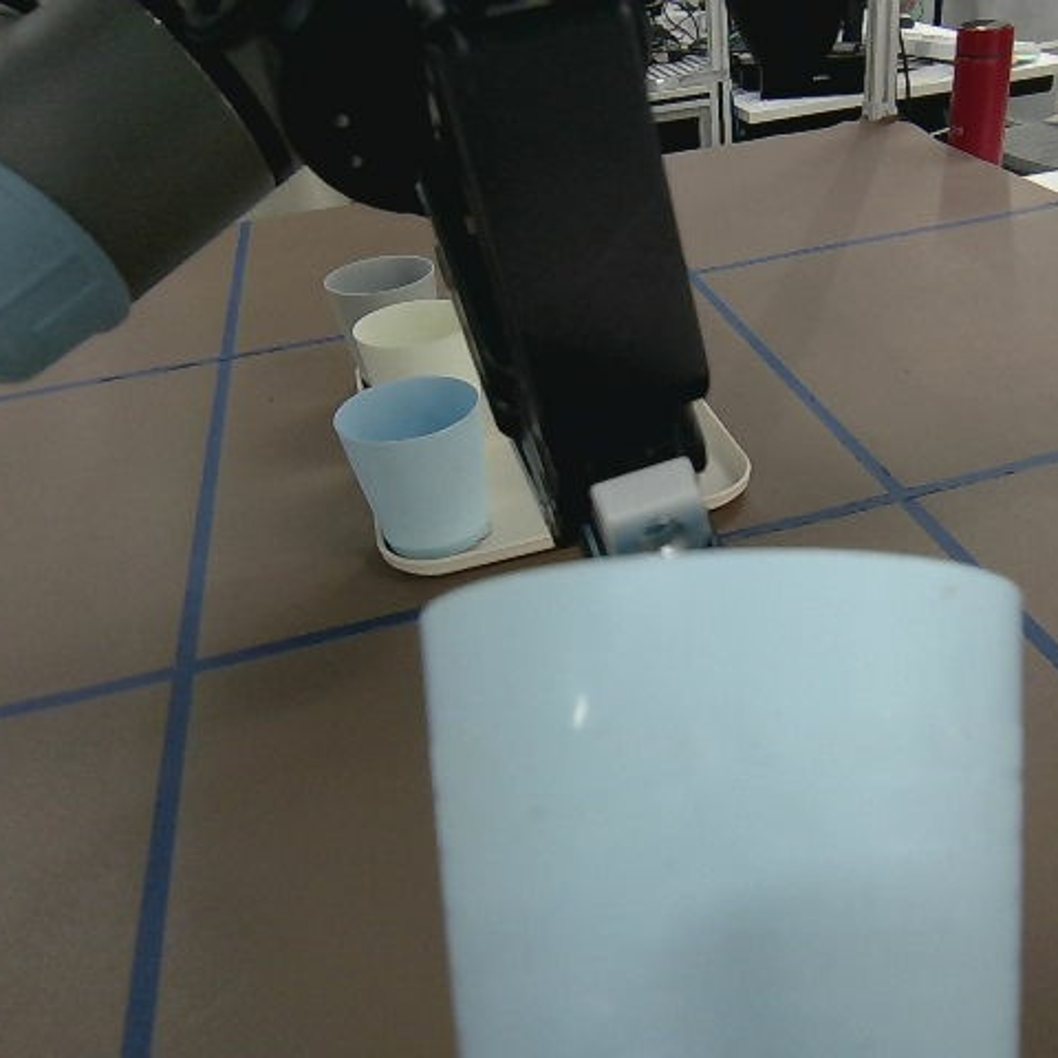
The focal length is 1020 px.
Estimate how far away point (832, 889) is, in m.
0.13
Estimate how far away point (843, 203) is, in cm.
104.4
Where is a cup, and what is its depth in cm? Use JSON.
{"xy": [441, 483], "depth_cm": 53.8}
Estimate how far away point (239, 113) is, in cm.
21.5
